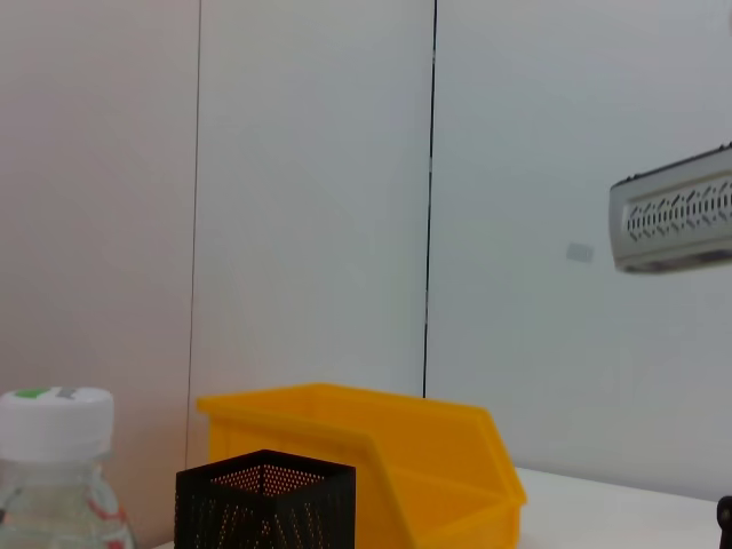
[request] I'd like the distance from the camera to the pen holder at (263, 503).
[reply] 0.337 m
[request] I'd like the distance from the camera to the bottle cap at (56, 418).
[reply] 0.193 m
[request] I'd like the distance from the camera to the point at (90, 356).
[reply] 0.522 m
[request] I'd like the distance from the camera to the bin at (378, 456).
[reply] 0.429 m
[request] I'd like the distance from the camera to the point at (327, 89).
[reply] 0.753 m
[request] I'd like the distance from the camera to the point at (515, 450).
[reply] 0.857 m
